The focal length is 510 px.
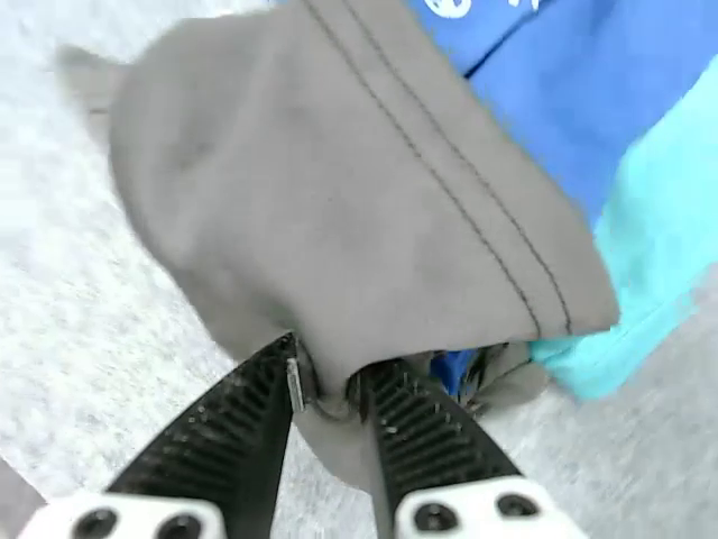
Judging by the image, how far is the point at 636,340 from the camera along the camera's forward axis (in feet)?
0.71

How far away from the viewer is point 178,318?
0.25 meters

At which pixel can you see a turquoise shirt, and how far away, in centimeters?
(663, 258), 21.5 centimeters

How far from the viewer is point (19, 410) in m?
0.27

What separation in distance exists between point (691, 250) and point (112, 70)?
0.26 m

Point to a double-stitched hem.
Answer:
(468, 203)

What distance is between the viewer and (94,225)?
0.810 feet

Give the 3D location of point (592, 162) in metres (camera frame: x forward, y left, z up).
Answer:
(0.176, -0.085, 0.035)

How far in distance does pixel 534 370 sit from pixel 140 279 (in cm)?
18.6

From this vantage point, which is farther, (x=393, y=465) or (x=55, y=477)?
(x=55, y=477)

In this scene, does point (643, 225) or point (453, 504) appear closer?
point (453, 504)

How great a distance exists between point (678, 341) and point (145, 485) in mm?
247

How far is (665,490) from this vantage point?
25.5 cm

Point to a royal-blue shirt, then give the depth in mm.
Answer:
[560,100], 181 mm

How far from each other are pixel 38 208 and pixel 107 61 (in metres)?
0.08

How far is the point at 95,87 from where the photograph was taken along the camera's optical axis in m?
0.23

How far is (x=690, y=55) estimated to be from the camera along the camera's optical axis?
0.17m

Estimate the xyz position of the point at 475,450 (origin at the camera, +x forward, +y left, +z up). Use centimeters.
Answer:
(9.0, -2.2, -3.3)

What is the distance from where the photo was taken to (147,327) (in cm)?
25.6

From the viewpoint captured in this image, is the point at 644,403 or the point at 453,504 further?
the point at 644,403
